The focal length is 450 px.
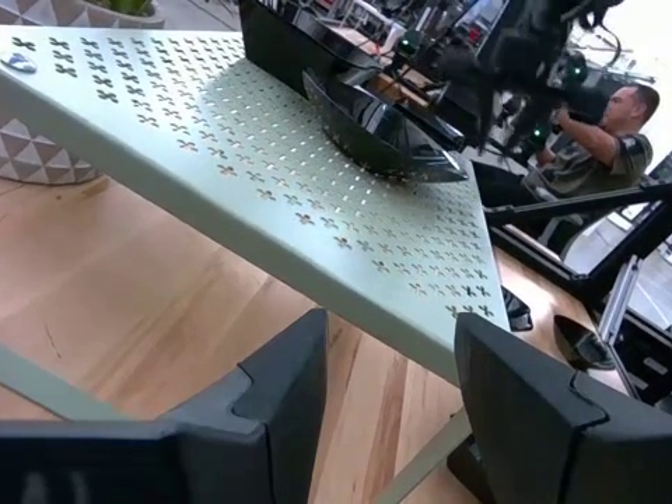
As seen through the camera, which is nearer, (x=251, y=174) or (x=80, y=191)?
(x=251, y=174)

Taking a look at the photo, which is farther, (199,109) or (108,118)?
(199,109)

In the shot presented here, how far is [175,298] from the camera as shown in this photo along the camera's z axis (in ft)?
1.010

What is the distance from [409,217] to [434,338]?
8.1 cm

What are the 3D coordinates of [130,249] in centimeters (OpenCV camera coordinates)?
(-14.2, -0.1, 32.2)

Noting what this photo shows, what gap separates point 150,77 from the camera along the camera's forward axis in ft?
0.609

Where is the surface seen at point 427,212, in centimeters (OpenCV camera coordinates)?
(4.9, -2.1, 23.9)

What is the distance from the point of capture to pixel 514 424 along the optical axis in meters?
0.075

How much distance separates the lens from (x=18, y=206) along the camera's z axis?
11.92 inches

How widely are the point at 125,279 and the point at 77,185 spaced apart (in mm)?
100

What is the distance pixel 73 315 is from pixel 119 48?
15.0 centimetres

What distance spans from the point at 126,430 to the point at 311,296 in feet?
0.389

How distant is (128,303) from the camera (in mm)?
286

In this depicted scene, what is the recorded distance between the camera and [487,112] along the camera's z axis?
0.503 metres

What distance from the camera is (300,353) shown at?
0.079 m

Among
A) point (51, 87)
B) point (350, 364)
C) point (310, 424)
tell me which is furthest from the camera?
point (350, 364)

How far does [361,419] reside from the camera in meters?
0.303
